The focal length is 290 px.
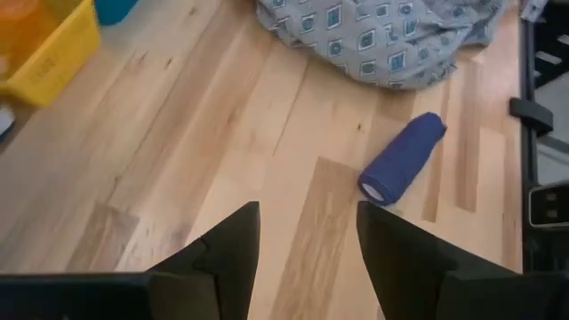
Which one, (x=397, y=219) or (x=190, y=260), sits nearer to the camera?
(x=190, y=260)

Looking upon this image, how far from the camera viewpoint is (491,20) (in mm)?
359

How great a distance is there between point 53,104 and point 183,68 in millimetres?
125

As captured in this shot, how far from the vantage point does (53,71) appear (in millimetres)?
250

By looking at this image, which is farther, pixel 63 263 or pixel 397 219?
pixel 63 263

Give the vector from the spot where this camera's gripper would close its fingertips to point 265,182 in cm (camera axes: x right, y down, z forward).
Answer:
(-3.0, 0.0, 16.9)

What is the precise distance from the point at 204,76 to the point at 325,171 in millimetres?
164

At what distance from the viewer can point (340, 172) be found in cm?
29.5

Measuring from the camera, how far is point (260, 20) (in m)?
0.333

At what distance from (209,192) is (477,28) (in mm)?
380

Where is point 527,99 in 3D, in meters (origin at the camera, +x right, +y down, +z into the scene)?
(0.316, -0.084, 0.373)

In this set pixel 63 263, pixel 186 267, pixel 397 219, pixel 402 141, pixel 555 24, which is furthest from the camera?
pixel 555 24

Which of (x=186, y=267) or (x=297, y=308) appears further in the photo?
(x=297, y=308)

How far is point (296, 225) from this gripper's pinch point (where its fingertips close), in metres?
0.164

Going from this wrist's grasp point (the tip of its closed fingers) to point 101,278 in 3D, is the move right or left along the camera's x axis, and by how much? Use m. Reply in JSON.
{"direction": "left", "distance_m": 0.033}

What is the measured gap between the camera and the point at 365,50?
290mm

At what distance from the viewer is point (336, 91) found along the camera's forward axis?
0.329 metres

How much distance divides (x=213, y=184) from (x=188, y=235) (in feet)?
0.164

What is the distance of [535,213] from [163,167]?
0.375 m

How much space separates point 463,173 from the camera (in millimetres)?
319

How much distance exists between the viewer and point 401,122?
12.95 inches

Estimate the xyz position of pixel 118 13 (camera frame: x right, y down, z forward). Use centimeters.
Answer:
(-17.9, -16.0, 30.4)

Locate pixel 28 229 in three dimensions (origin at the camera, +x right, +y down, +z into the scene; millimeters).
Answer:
(-209, 54, 231)

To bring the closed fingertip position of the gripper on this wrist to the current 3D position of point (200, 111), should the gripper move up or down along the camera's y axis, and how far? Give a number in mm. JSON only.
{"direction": "up", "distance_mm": 72}

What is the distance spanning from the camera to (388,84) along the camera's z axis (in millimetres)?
314

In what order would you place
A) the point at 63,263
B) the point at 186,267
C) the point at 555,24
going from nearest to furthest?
the point at 186,267 → the point at 63,263 → the point at 555,24

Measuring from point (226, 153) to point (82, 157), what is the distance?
0.128 meters
